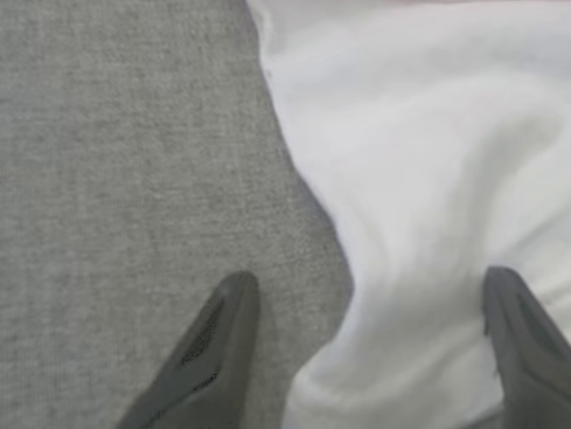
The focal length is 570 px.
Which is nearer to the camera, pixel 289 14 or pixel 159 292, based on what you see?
pixel 159 292

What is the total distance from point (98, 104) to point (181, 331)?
0.049 metres

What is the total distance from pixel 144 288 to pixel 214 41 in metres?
0.056

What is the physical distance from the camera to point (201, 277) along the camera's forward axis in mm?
103

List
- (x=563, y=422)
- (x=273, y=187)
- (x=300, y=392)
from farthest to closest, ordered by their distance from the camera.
(x=273, y=187) > (x=300, y=392) > (x=563, y=422)

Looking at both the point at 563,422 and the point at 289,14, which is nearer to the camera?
the point at 563,422

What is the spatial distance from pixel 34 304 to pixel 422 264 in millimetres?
65

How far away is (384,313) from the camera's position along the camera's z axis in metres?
0.091

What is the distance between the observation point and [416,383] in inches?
3.66

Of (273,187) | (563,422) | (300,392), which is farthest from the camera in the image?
(273,187)

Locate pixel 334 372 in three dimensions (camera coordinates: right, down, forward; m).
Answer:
(0.008, 0.025, 0.091)

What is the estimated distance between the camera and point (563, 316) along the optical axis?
0.097 m

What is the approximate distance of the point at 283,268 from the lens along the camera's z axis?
0.104m

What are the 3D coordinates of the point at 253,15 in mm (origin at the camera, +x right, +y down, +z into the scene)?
(-7, -44, 130)

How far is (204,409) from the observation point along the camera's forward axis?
78 millimetres

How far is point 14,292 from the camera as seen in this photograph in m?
0.101

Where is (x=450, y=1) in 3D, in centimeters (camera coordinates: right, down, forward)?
(3.8, -4.9, 12.8)

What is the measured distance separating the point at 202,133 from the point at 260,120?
0.012 meters

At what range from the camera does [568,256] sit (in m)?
0.101

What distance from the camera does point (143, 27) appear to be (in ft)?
0.418

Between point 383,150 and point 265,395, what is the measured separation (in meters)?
0.050
